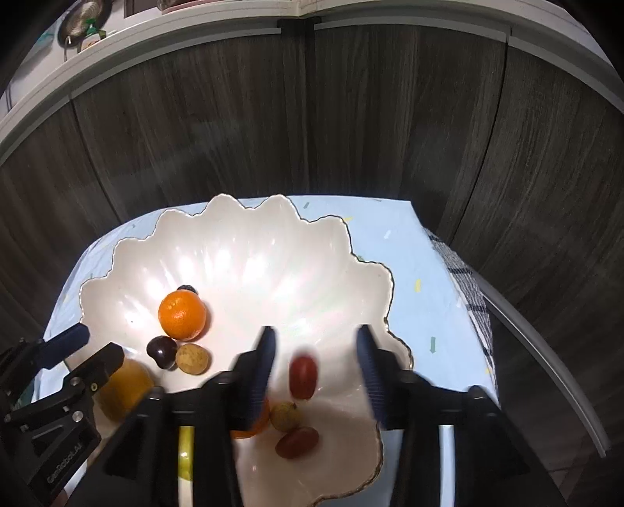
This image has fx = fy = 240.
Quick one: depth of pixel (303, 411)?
about 149 mm
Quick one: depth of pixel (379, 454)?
about 87 mm
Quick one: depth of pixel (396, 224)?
about 280 mm
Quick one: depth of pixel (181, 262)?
about 222 mm
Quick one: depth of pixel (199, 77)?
about 275 mm
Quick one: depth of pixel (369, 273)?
about 165 mm
